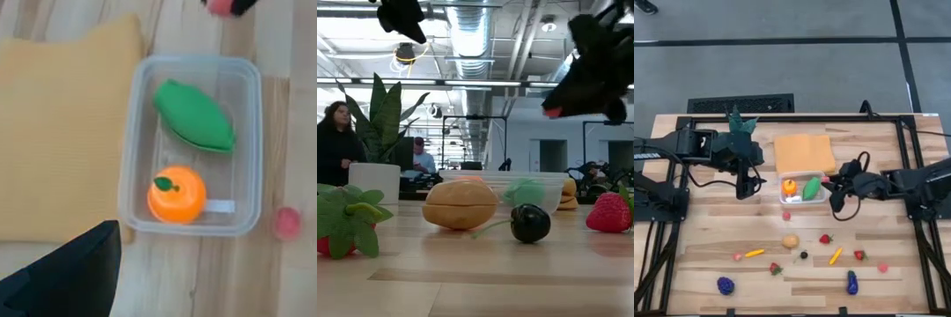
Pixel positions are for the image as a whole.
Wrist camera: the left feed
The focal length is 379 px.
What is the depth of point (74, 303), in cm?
7.4
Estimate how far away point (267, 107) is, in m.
0.406
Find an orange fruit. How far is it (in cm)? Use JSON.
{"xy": [177, 198], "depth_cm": 32.6}
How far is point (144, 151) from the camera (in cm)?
37.7
